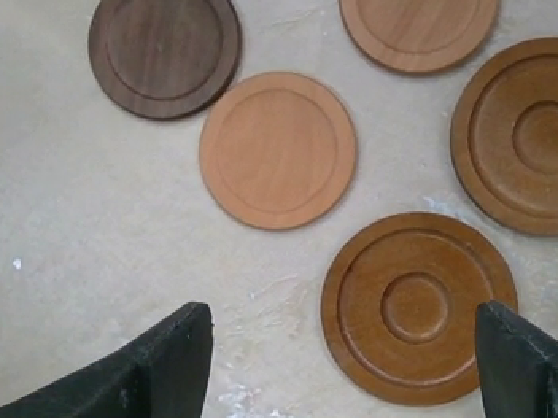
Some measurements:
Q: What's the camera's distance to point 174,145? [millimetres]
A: about 377 millimetres
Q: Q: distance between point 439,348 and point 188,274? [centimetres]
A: about 15.2 centimetres
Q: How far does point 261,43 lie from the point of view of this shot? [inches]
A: about 14.6 inches
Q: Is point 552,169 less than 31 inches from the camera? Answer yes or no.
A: yes
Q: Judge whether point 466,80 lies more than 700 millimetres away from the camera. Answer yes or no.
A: no
